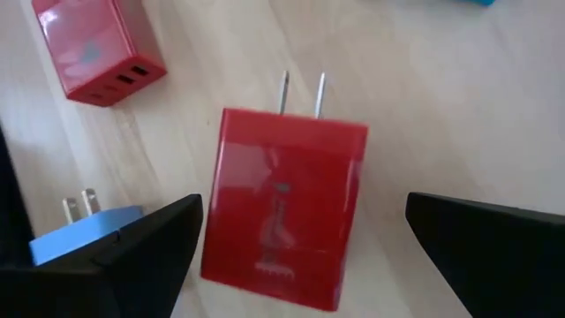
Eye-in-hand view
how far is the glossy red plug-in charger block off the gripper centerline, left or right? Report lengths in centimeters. 0.9 left
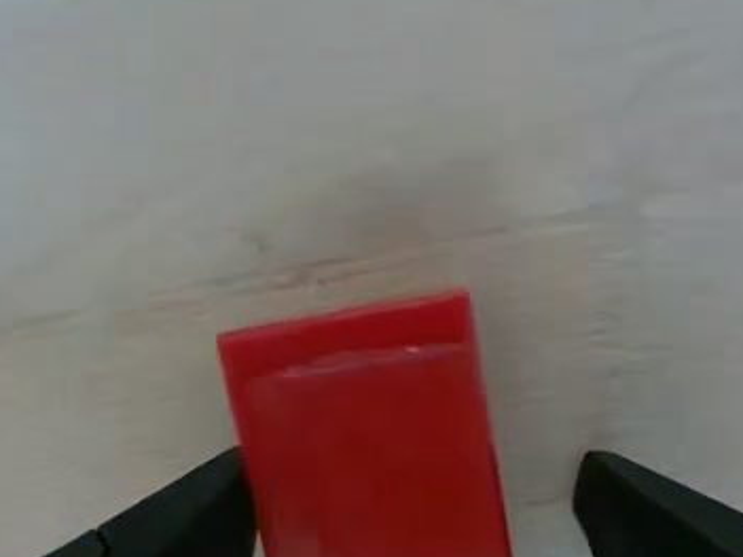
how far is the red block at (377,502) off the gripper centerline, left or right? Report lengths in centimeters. 0.8 left
